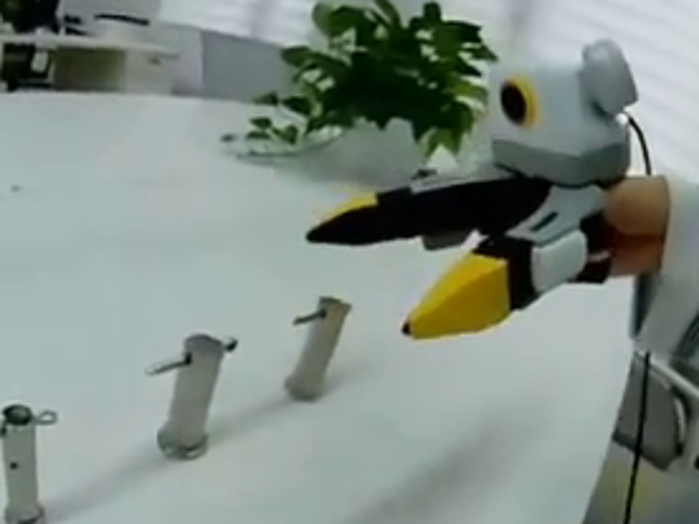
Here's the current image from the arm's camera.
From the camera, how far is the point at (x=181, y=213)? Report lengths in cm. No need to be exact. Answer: Approximately 56 cm.
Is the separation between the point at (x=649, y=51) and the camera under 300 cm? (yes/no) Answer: Yes
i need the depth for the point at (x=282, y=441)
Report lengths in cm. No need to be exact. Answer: That's 29 cm.
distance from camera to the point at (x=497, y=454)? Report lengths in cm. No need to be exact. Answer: Its depth is about 35 cm.
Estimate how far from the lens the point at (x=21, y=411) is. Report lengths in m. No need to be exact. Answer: It's 0.16 m away.
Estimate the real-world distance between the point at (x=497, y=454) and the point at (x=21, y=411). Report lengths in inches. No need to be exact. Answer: Approximately 12 in.
